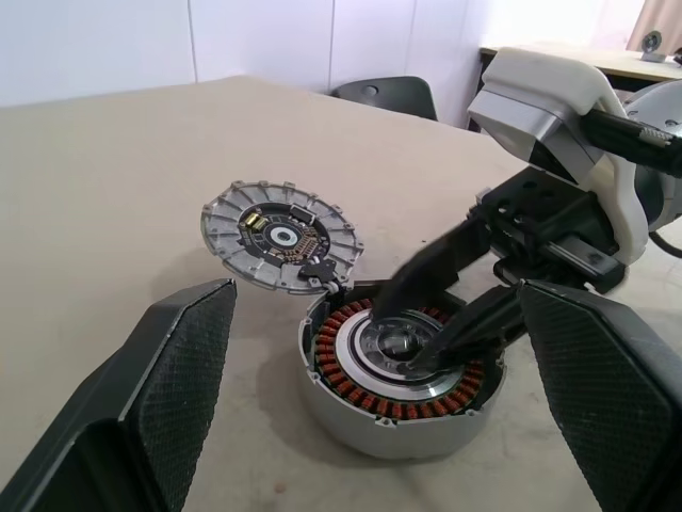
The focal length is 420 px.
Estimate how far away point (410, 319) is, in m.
0.203
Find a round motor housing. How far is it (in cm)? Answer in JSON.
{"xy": [387, 416], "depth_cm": 16.2}
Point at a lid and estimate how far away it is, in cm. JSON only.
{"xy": [273, 234], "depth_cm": 23.1}
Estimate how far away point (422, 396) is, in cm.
16.8
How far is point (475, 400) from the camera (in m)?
0.169
